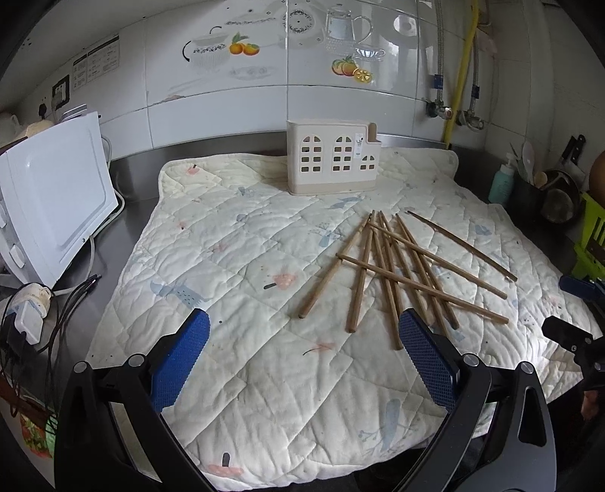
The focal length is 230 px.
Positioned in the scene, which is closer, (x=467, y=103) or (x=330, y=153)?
(x=330, y=153)

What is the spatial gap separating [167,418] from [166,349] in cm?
12.8

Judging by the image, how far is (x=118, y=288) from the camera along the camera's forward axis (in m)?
0.23

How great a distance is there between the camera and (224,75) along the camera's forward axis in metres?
0.38

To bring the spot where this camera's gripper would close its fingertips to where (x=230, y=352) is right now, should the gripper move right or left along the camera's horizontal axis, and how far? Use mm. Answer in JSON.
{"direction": "left", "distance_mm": 66}

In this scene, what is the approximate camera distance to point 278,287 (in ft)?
0.83

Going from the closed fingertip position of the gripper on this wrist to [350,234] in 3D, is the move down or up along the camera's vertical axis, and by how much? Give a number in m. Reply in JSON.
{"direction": "up", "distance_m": 0.050}

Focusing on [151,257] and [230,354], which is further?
[151,257]

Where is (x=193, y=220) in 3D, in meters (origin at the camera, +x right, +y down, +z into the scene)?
(-0.194, -0.043, 0.372)

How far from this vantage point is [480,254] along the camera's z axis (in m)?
0.29

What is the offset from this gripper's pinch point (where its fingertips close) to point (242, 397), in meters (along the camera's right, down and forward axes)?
(-0.049, 0.086, 0.021)

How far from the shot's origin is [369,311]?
0.23 m

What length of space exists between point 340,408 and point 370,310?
0.354ft

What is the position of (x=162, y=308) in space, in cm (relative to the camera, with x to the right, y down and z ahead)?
(-15.8, 7.1, 21.6)

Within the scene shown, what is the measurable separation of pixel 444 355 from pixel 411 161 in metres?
0.58

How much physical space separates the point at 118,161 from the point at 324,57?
55.2cm

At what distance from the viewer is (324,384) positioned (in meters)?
0.16

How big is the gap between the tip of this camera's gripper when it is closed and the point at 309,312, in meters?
0.10

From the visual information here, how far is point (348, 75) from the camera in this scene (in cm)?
42.5

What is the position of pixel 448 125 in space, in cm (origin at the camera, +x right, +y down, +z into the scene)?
(40.8, -33.9, 50.7)

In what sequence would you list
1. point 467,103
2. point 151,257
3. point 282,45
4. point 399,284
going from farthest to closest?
1. point 467,103
2. point 282,45
3. point 151,257
4. point 399,284

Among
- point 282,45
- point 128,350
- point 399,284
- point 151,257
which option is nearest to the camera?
point 128,350

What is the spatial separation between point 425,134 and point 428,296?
1.663ft

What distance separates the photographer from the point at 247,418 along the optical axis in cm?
13.8

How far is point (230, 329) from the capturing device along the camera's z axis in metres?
0.20

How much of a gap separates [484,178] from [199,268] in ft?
2.72

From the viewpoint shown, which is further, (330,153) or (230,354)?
(330,153)
